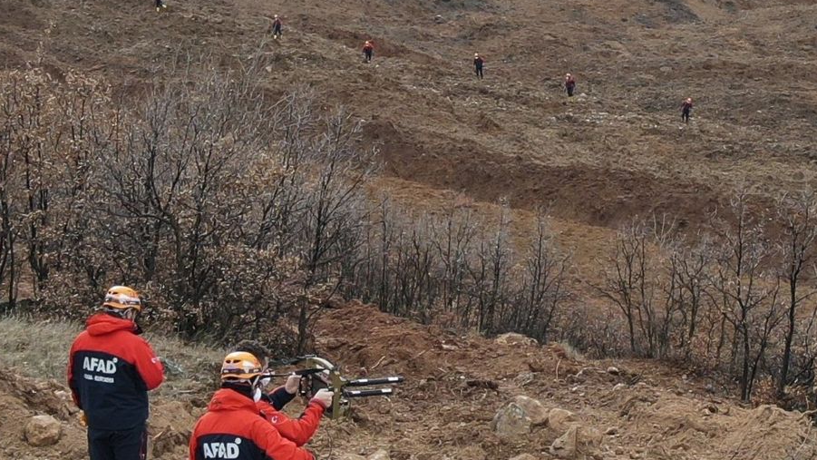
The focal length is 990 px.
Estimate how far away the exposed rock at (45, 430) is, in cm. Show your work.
Endpoints: (23, 430), (62, 430)
Real size ≈ 31.8 cm
Apparent size = 62 - 23 = 39 px
Distance = focal length × real size / apparent size = 990 × 31.8 / 39 = 807.2 cm
